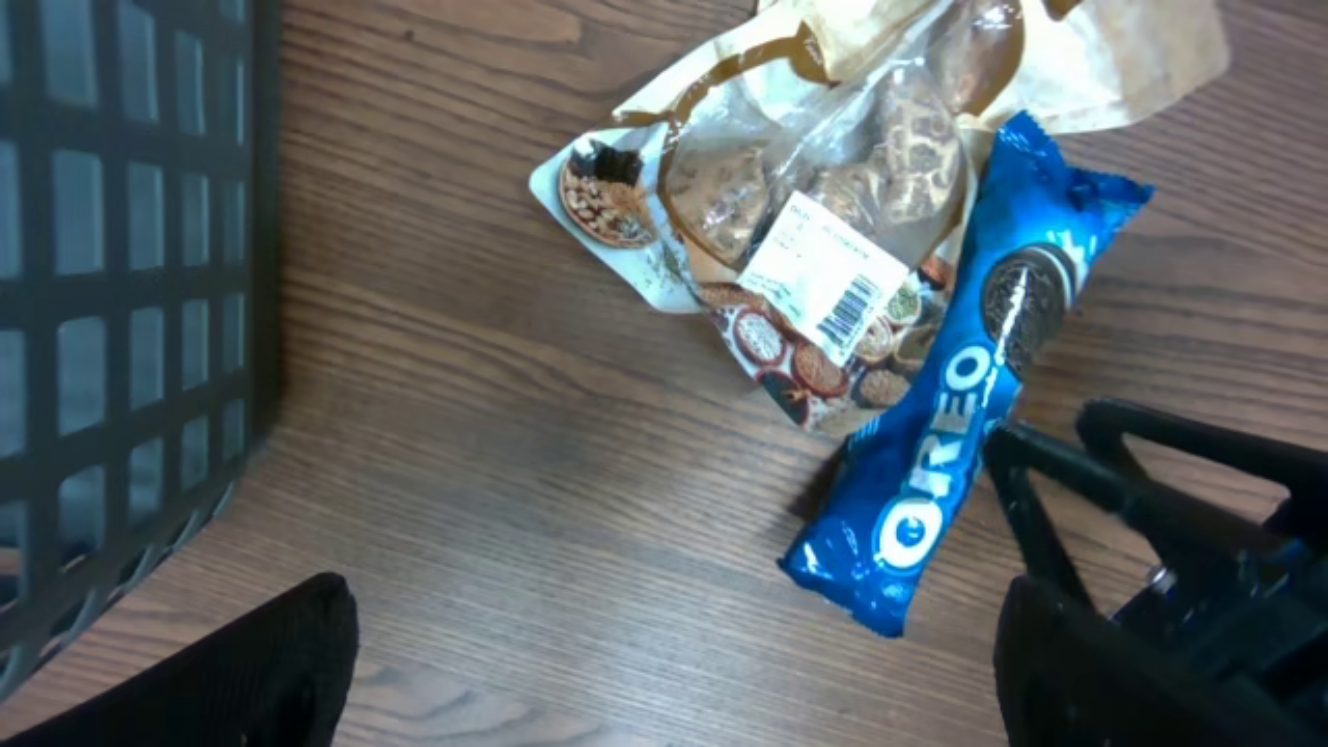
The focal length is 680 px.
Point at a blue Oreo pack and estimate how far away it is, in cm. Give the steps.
Position in the image: (1053, 208)
Opposite edges: (827, 596), (1071, 169)
Apparent size = sqrt((1071 - 827)^2 + (596 - 169)^2) = 492 px
Actual size ≈ 18.0 cm
Distance from the camera = focal length * actual size / apparent size = 680 * 18.0 / 492 = 24.9 cm
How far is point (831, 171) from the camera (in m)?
0.22
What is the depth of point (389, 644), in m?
0.30
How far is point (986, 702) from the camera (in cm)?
30.7
